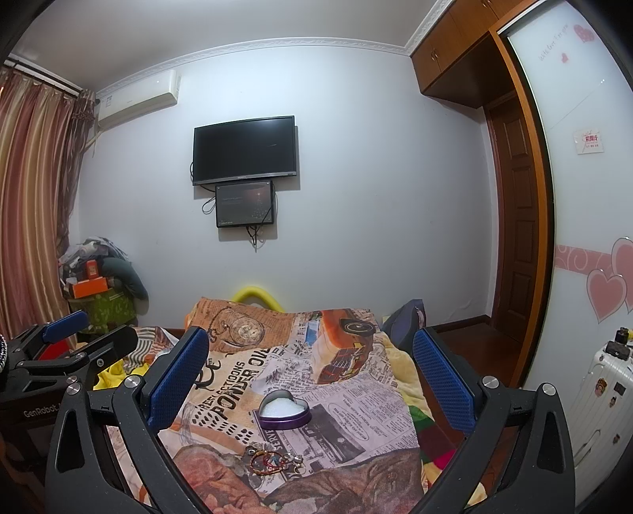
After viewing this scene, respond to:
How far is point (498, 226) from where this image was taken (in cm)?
163.5

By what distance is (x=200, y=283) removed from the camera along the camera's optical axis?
166.1 cm

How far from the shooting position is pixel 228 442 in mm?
317

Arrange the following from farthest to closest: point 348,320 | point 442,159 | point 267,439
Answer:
point 442,159 → point 348,320 → point 267,439

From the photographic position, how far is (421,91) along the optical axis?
1.50 meters

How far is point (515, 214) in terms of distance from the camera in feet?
4.63

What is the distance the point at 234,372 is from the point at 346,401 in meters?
0.29

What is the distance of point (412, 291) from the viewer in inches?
69.18

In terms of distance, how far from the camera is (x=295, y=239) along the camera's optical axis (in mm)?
1650

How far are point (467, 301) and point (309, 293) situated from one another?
1406mm

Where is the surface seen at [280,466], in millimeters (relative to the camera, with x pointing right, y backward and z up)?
(-43, -281, -320)

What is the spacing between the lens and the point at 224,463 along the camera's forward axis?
0.860 ft

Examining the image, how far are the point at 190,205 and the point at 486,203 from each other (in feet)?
7.91

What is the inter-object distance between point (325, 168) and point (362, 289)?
0.89 meters

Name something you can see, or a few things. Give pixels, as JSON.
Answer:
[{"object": "red corded bracelet", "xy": [270, 463]}]

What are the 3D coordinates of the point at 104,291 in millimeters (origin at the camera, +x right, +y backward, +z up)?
(-1403, -1245, -206)

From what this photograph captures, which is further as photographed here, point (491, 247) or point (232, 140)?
point (491, 247)

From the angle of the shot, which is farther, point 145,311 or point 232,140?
point 145,311
